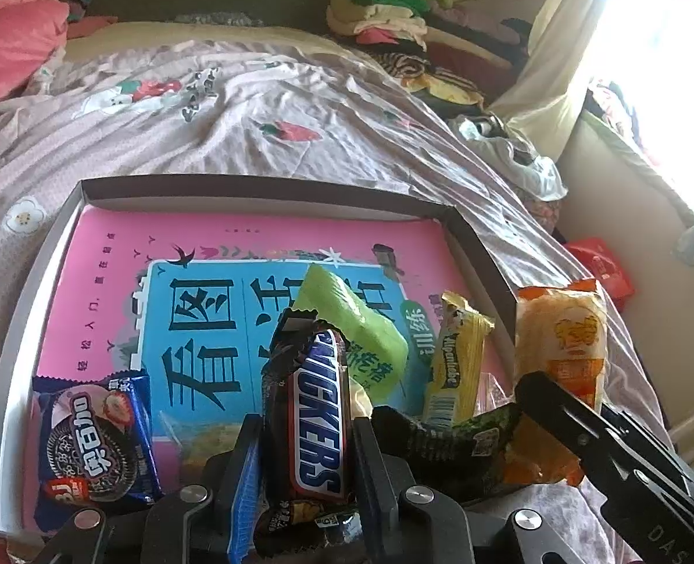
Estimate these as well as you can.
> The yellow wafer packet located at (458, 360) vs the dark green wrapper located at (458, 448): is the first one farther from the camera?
yes
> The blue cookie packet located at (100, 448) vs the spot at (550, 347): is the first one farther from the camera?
no
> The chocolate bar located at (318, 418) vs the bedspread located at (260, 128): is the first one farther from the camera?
no
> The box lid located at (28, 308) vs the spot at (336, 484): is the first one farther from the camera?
yes
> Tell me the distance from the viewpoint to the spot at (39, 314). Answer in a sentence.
Along the camera's viewing axis, the spot at (39, 314) is 14.2cm out.
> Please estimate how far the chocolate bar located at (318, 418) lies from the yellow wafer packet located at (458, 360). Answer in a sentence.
The real-world distance between the chocolate bar located at (318, 418) and the yellow wafer packet located at (458, 360) is approximately 10.7cm.
